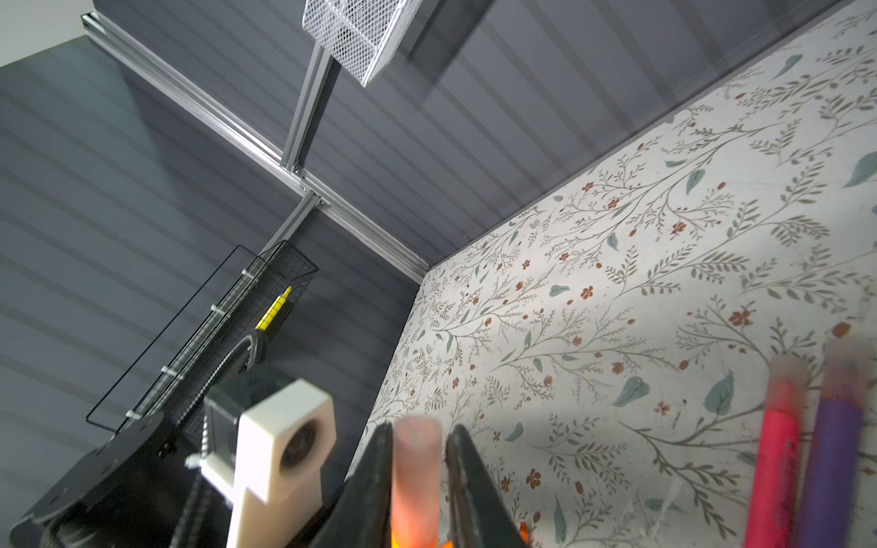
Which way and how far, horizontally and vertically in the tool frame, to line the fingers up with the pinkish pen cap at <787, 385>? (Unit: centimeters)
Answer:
right: 22.8 centimeters, down: 5.9 centimeters
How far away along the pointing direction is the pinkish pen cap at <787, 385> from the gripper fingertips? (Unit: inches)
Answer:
2.9 inches
